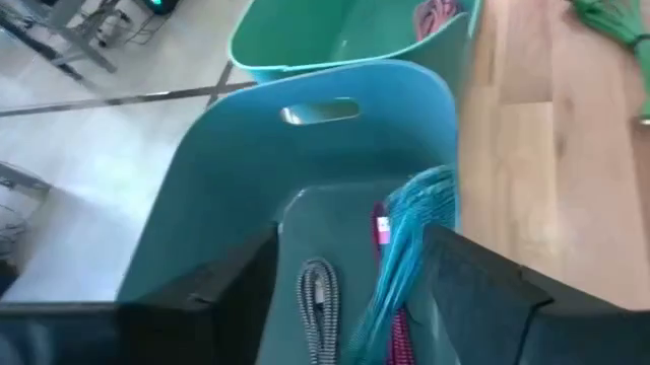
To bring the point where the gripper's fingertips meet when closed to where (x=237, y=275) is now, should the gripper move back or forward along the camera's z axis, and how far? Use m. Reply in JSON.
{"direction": "back", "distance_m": 0.041}

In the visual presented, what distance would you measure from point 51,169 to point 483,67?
306.3cm

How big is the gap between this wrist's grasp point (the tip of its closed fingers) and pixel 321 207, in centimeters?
19.4

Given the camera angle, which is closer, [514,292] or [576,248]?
[514,292]

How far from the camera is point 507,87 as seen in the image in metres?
0.286

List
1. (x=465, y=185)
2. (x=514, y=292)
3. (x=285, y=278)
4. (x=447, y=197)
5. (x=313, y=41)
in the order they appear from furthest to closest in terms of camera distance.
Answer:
(x=313, y=41) > (x=285, y=278) > (x=465, y=185) > (x=447, y=197) > (x=514, y=292)

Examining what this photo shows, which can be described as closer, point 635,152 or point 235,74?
point 635,152

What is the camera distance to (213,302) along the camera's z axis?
58 millimetres

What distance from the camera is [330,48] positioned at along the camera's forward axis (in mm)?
388

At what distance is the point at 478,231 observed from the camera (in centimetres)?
24.2

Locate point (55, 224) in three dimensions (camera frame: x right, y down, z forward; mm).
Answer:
(-1733, 250, 2072)

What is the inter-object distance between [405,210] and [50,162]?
316.0 cm

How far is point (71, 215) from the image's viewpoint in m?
2.050

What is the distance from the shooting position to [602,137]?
0.236 meters

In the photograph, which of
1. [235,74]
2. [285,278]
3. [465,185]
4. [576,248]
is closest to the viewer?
[576,248]

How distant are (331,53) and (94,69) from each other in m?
3.499

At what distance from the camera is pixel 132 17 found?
10.622 ft

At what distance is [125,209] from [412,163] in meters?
2.020

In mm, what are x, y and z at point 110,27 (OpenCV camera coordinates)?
(-2147, -1562, 3216)

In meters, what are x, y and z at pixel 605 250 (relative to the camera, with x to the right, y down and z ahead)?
(0.176, 0.041, 0.205)

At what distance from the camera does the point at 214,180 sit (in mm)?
257

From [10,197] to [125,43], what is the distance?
170.8cm

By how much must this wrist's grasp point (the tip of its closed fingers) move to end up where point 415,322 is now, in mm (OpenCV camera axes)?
(50, 75, 114)

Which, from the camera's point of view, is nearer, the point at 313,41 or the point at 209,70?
the point at 313,41

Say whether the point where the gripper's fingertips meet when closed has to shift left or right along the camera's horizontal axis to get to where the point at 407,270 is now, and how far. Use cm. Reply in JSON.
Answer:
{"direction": "right", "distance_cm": 3.9}

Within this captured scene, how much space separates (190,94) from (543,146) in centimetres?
226.6

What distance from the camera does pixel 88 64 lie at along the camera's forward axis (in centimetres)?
304.4
